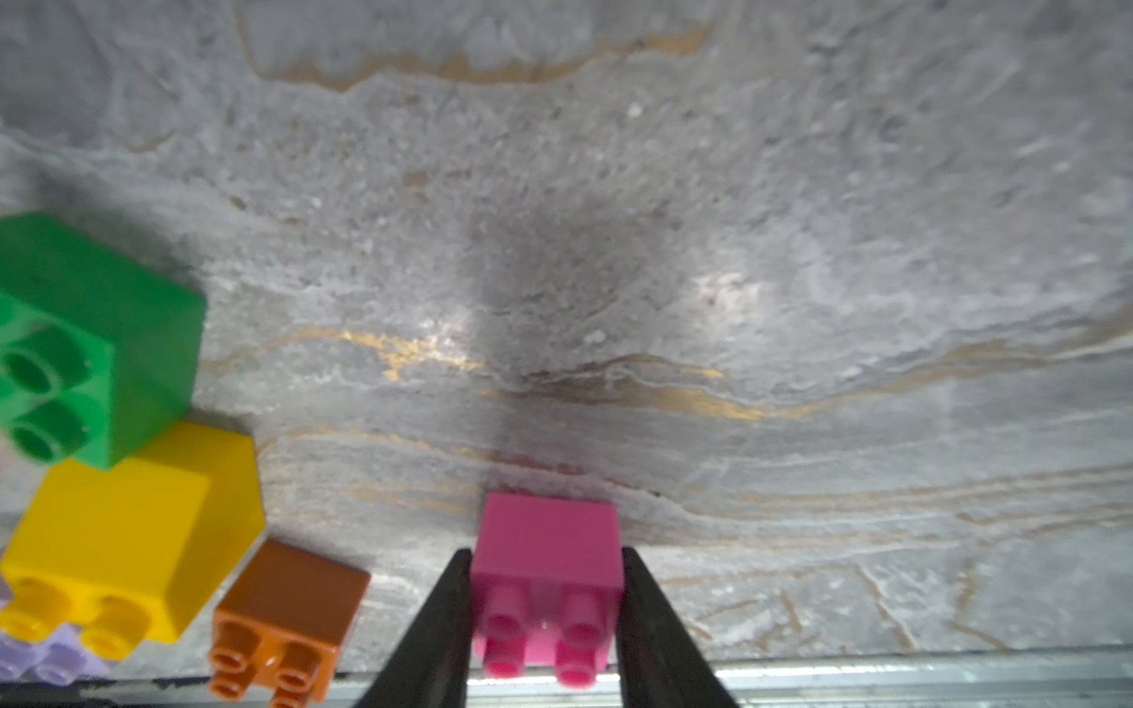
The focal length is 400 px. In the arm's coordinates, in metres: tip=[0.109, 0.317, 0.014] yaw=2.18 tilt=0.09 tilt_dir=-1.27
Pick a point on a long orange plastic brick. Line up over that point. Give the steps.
Long orange plastic brick: pixel (285, 613)
Going straight down, the gripper lands at: (551, 573)
Gap right in the image ≈ -0.068 m
Gap up in the image ≈ -0.015 m
Image right, in the arm's axes = (cos(yaw), sin(yaw)) = (cos(2.18), sin(2.18)) = (-0.572, 0.820)
Image up, in the arm's axes = (-sin(yaw), cos(yaw)) = (-0.820, -0.572)
Move = gap right × image right + gap up × image up = -0.068 × (-0.572, 0.820) + (-0.015) × (-0.820, -0.572) = (0.051, -0.047) m
Goal = tip + move = (0.109, 0.317) + (0.051, -0.047) = (0.160, 0.270) m
Distance to move = √(0.051² + (-0.047)²) = 0.069 m
Already lined up (within 0.02 m)? 0.069 ≥ 0.02, so no
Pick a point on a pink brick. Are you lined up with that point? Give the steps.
Pink brick: pixel (549, 581)
Going straight down, the gripper lands at: (551, 573)
Gap right in the image ≈ 0.000 m
Gap up in the image ≈ 0.012 m, ignoring height (the point only appears below the landing spot because of the viewpoint)
Image right, in the arm's axes = (cos(yaw), sin(yaw)) = (cos(2.18), sin(2.18)) = (-0.572, 0.820)
Image up, in the arm's axes = (-sin(yaw), cos(yaw)) = (-0.820, -0.572)
Move = gap right × image right + gap up × image up = 0.000 × (-0.572, 0.820) + 0.012 × (-0.820, -0.572) = (-0.010, -0.007) m
Goal = tip + move = (0.109, 0.317) + (-0.010, -0.007) = (0.099, 0.310) m
Distance to move = √((-0.010)² + (-0.007)²) = 0.012 m
Lined up (within 0.02 m)? 0.012 < 0.02, so yes
